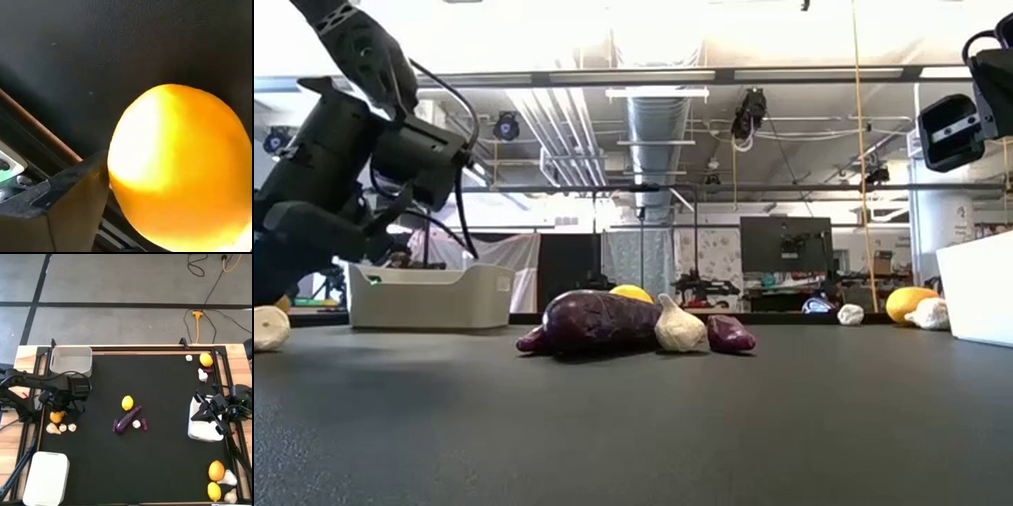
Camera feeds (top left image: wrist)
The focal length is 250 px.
(1) how far left or right do the fingers have to go to be in line with the orange citrus fruit seen at (179, 164)
Solution: left by 0.4 centimeters
(2) Tell me how far into the scene the orange citrus fruit seen at (179, 164) sits, measured from the camera.
[a] 8.6 centimeters
[b] 5.2 centimeters
Solution: a
